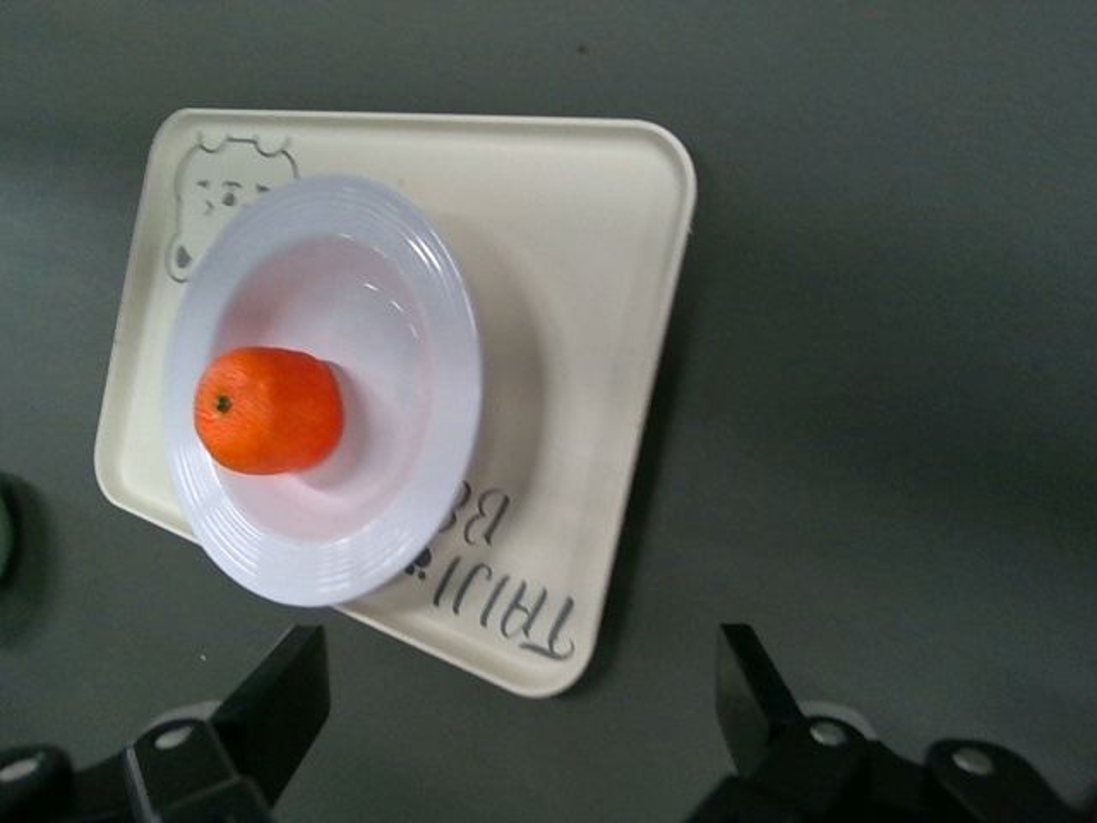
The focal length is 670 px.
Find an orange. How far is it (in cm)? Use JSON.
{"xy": [268, 407], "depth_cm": 32.8}
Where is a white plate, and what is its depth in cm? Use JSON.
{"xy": [329, 270], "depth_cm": 36.8}
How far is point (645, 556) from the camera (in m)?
0.299
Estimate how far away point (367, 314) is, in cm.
36.6
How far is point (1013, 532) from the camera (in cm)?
24.0
